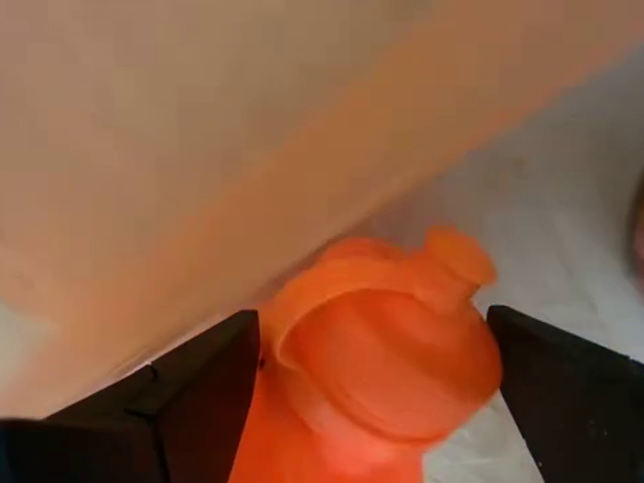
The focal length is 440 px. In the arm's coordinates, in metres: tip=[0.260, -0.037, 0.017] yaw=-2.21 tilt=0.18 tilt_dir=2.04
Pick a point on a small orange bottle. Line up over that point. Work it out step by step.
Small orange bottle: at (380, 362)
Where the gripper would land: (371, 321)
Gap right in the image ≈ 0.002 m
Gap up in the image ≈ 0.003 m
Image right, in the arm's axes = (cos(yaw), sin(yaw)) = (cos(-2.21), sin(-2.21)) = (-0.597, -0.803)
Image up, in the arm's axes = (-sin(yaw), cos(yaw)) = (0.803, -0.597)
Move = gap right * image right + gap up * image up = 0.002 * (-0.597, -0.803) + 0.003 * (0.803, -0.597) = (0.001, -0.003) m
Target = tip + move = (0.260, -0.037) + (0.001, -0.003) = (0.261, -0.040) m
Distance to move = sqrt(0.001^2 + (-0.003)^2) = 0.003 m
Lined up before moving (within 0.02 m)? 0.003 < 0.02, so yes
